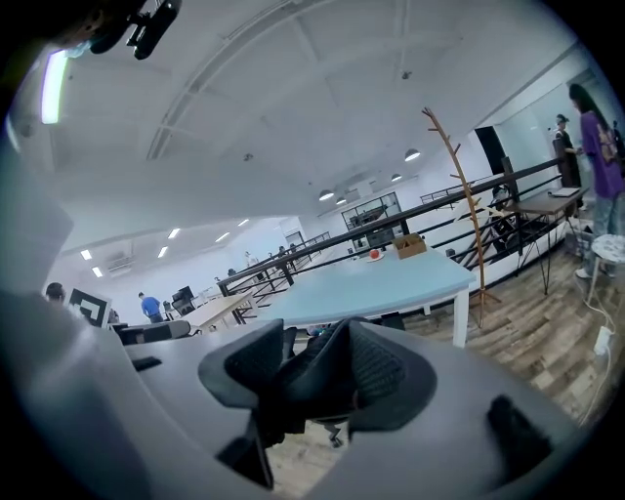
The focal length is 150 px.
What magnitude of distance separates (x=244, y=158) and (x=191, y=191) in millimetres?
1164

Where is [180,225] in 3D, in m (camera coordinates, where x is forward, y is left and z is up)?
(1.917, 2.259, 0.385)

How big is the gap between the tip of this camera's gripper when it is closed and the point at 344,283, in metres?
0.886

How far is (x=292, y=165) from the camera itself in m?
4.235

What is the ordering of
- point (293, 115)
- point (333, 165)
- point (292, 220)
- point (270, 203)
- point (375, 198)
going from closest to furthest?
point (293, 115) → point (270, 203) → point (333, 165) → point (292, 220) → point (375, 198)

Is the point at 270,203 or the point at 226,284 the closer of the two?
the point at 226,284

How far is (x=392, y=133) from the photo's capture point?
3838 millimetres

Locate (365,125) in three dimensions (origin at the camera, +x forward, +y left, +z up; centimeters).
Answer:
(334.0, -141.2, 349.0)

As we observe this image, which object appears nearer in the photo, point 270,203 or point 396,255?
point 396,255

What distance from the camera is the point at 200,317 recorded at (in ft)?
4.622

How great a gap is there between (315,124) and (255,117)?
1482mm

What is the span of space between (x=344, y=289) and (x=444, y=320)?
1099mm

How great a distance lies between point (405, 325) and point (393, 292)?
98.1cm

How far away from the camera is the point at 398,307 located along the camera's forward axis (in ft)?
1.779

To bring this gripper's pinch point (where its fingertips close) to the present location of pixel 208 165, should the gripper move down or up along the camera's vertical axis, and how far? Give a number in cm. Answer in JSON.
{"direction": "up", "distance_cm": 181.0}

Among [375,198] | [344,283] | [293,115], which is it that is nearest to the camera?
[344,283]

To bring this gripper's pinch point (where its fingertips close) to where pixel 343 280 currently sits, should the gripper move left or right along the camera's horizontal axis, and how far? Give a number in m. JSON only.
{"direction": "right", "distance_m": 0.199}

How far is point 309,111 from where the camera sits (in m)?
2.463

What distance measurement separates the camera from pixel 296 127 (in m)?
2.812

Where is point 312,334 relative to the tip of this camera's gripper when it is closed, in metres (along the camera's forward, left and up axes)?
(1.155, 0.021, -0.757)

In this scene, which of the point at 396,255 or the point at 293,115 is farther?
the point at 293,115

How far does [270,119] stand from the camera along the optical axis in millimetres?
2315

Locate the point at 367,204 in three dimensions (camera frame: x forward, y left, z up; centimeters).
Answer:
(735.1, -272.8, 230.4)

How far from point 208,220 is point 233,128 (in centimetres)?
183.2

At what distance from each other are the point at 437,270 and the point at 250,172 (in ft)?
14.534

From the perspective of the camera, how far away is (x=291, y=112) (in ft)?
7.707

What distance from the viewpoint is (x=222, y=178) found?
9.099ft
